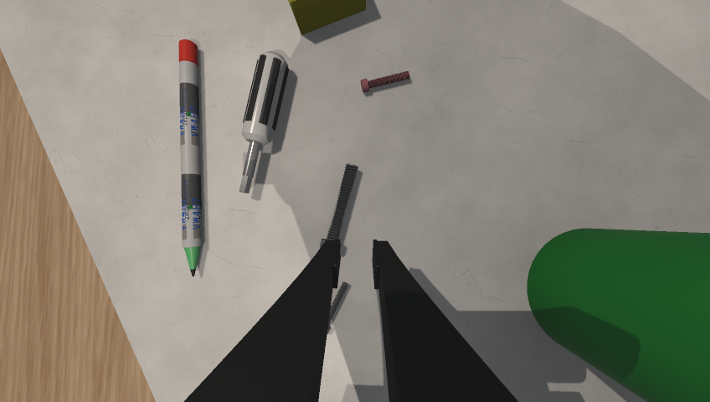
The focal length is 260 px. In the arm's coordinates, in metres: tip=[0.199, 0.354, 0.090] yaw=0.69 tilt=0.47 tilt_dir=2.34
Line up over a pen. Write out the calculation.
Pen: pixel (190, 152)
Going straight down, the gripper lands at: (360, 239)
Gap right in the picture ≈ -0.104 m
Gap up in the picture ≈ 0.051 m
Picture right, in the arm's axes = (cos(yaw), sin(yaw)) = (cos(0.69), sin(0.69)) = (0.771, 0.637)
Picture up, in the arm's axes = (-sin(yaw), cos(yaw)) = (-0.637, 0.771)
Move = gap right * picture right + gap up * picture up = -0.104 * (0.771, 0.637) + 0.051 * (-0.637, 0.771) = (-0.113, -0.027) m
New position = tip + move = (0.199, 0.354) + (-0.113, -0.027) = (0.086, 0.327) m
Length of the move = sqrt((-0.113)^2 + (-0.027)^2) = 0.116 m
Lined up already (within 0.02 m)? 0.116 >= 0.02, so no
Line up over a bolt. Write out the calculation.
Bolt: pixel (342, 203)
Going straight down, the gripper lands at: (360, 239)
Gap right in the picture ≈ -0.011 m
Gap up in the picture ≈ 0.022 m
Picture right, in the arm's axes = (cos(yaw), sin(yaw)) = (cos(0.69), sin(0.69)) = (0.771, 0.637)
Picture up, in the arm's axes = (-sin(yaw), cos(yaw)) = (-0.637, 0.771)
Move = gap right * picture right + gap up * picture up = -0.011 * (0.771, 0.637) + 0.022 * (-0.637, 0.771) = (-0.022, 0.010) m
New position = tip + move = (0.199, 0.354) + (-0.022, 0.010) = (0.177, 0.364) m
Length of the move = sqrt((-0.022)^2 + 0.010^2) = 0.024 m
Lined up already (within 0.02 m)? 0.024 >= 0.02, so no
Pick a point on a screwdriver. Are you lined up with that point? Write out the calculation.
Screwdriver: pixel (262, 109)
Going straight down, the gripper lands at: (360, 239)
Gap right in the picture ≈ -0.058 m
Gap up in the picture ≈ 0.075 m
Picture right, in the arm's axes = (cos(yaw), sin(yaw)) = (cos(0.69), sin(0.69)) = (0.771, 0.637)
Picture up, in the arm's axes = (-sin(yaw), cos(yaw)) = (-0.637, 0.771)
Move = gap right * picture right + gap up * picture up = -0.058 * (0.771, 0.637) + 0.075 * (-0.637, 0.771) = (-0.092, 0.021) m
New position = tip + move = (0.199, 0.354) + (-0.092, 0.021) = (0.107, 0.375) m
Length of the move = sqrt((-0.092)^2 + 0.021^2) = 0.094 m
Lined up (within 0.02 m)? 0.094 >= 0.02, so no
